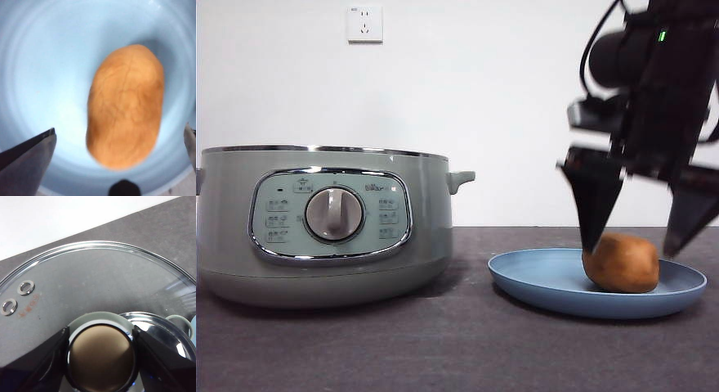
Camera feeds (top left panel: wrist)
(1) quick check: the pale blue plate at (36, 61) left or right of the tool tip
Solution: left
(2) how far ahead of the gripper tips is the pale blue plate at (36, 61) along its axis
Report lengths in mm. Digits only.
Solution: 59
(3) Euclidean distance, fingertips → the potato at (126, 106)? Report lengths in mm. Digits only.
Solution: 28
